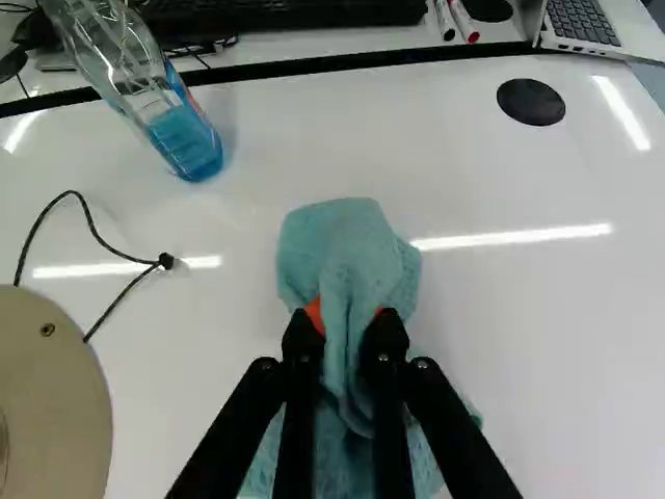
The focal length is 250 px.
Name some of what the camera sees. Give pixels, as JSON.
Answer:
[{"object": "towel", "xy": [339, 244]}, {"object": "thin black cable", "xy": [108, 246]}]

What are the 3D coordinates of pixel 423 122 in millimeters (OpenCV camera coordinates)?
(106, -178, 322)

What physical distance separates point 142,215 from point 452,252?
0.348 metres

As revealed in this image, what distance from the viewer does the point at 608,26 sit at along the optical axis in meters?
0.362

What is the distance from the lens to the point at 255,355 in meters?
0.227

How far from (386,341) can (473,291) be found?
0.163 metres

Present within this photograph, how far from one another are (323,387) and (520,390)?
0.194m

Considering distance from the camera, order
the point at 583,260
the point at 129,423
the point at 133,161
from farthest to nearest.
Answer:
the point at 133,161
the point at 583,260
the point at 129,423

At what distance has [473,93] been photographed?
338 millimetres

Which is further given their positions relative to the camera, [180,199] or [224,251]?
[180,199]

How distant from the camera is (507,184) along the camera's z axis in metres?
0.287

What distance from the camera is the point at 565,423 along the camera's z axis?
202 mm

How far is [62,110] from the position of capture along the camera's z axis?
0.348 m

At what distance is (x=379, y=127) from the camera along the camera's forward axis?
32.1 centimetres

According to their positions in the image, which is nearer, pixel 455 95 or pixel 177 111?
pixel 177 111

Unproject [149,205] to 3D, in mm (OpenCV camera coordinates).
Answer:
(-225, -62, 288)

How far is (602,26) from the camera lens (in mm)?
363

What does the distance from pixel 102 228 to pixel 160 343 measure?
0.527 feet
